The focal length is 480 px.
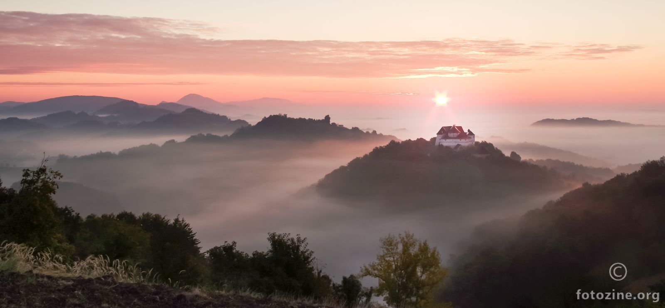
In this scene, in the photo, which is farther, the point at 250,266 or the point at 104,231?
the point at 104,231

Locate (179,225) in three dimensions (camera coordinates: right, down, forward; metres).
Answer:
(-13.48, 6.29, 42.62)

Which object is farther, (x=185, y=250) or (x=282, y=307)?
(x=185, y=250)

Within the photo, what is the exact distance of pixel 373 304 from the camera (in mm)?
18812

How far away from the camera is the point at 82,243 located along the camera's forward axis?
34.8 metres

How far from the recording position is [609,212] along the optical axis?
2581 inches

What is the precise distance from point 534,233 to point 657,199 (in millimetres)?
15962

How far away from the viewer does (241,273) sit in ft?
89.5

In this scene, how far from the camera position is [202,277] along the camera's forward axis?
2277 centimetres

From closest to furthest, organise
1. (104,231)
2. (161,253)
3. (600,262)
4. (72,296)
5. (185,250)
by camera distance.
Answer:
(72,296)
(161,253)
(185,250)
(104,231)
(600,262)

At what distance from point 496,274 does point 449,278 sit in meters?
9.95

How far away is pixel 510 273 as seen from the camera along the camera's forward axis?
2227 inches

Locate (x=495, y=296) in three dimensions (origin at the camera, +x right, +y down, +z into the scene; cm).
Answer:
(1812, 1590, 5378)

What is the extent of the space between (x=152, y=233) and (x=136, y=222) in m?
5.64

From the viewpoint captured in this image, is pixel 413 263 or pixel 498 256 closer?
pixel 413 263

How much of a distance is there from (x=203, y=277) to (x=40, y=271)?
14.1 meters

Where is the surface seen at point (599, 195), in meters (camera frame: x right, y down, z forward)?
(42.54, 6.60, 77.06)

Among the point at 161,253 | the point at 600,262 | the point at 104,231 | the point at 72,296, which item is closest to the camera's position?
the point at 72,296

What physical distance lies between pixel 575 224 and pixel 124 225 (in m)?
55.4

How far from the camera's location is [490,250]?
72312 mm

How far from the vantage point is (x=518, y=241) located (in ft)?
231

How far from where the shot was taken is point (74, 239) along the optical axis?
38062 mm

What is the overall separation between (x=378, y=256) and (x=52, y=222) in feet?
66.7
